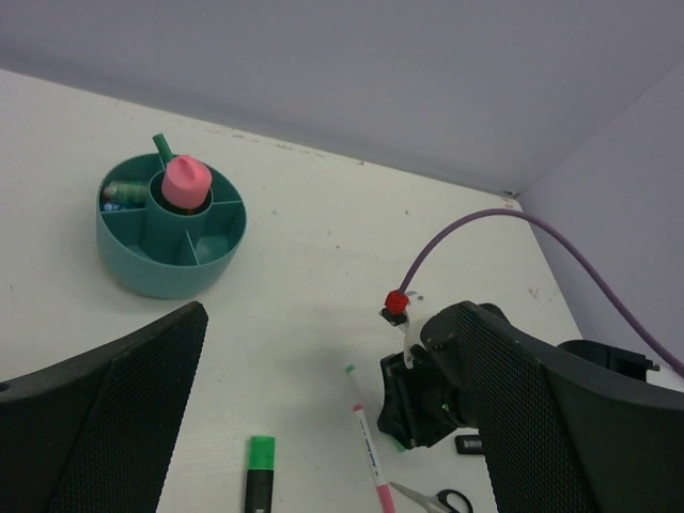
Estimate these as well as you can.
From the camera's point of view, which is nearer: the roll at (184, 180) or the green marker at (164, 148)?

Should be the roll.

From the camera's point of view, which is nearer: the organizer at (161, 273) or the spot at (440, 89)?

Should be the organizer at (161, 273).

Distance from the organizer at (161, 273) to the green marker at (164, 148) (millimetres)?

It's about 143 millimetres.

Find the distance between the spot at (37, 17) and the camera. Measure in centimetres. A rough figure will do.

Roughly 52 centimetres from the viewpoint.

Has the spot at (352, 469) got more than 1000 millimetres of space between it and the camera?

Nope.

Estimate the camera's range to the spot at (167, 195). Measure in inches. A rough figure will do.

Approximately 16 inches.

